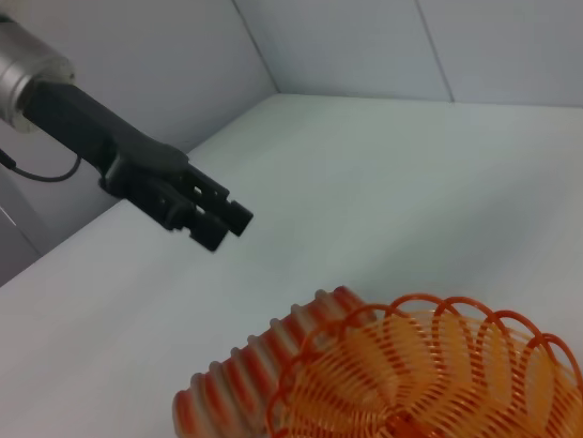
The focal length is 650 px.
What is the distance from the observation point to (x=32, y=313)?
0.763m

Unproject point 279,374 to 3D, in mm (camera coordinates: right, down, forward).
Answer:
(-7, 99, 417)

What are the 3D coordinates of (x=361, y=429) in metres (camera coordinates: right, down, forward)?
(0.041, 0.124, 0.384)

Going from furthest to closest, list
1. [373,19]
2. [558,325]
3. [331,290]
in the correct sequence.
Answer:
[373,19], [331,290], [558,325]

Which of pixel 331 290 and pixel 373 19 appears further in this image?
pixel 373 19

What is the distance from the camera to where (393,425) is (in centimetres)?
37.6

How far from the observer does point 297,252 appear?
0.589 meters

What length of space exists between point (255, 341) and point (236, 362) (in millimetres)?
21

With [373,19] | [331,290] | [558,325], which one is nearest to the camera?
[558,325]

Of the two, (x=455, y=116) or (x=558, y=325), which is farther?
(x=455, y=116)

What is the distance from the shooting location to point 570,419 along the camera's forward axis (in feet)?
1.018

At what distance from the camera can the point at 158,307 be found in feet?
2.068

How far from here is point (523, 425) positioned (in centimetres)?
33.0

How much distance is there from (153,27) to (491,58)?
1.708ft

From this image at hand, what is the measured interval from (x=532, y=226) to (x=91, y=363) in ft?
1.327

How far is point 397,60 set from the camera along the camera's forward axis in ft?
2.358

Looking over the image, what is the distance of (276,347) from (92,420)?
0.193m

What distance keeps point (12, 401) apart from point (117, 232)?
27.7cm

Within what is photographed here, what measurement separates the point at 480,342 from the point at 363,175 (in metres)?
0.301

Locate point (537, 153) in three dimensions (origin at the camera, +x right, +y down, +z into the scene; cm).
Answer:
(20.3, -5.4, 53.0)

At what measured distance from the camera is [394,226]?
546mm

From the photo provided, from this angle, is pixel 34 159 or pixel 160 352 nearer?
pixel 160 352

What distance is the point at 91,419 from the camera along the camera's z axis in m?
0.537
